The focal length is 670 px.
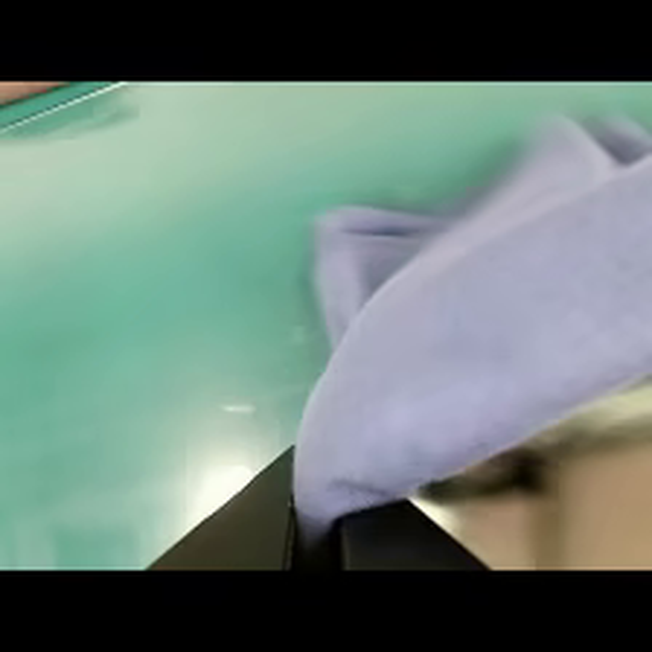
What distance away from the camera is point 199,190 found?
1.400 ft

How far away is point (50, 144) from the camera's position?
465mm

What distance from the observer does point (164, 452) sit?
1.346ft

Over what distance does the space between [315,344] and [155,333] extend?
107 millimetres

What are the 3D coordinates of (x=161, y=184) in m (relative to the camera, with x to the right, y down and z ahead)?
(-0.079, -0.116, 0.435)

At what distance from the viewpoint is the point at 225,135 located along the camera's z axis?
0.43m

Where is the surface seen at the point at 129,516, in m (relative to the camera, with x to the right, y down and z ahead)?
(-0.095, 0.096, 0.412)

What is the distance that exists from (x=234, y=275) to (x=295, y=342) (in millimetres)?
59

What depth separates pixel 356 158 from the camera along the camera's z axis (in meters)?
0.40

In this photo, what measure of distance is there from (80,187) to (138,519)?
0.23 metres

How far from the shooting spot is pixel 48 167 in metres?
0.46

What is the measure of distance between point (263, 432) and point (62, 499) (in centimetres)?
14.2

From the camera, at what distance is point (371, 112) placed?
39.9cm

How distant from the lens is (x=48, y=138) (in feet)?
1.53

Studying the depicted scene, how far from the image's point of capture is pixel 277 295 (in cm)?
40.0

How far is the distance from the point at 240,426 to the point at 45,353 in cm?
15.0

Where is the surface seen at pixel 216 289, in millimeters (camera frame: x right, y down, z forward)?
(-41, -45, 412)

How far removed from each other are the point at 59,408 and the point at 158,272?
4.38 inches
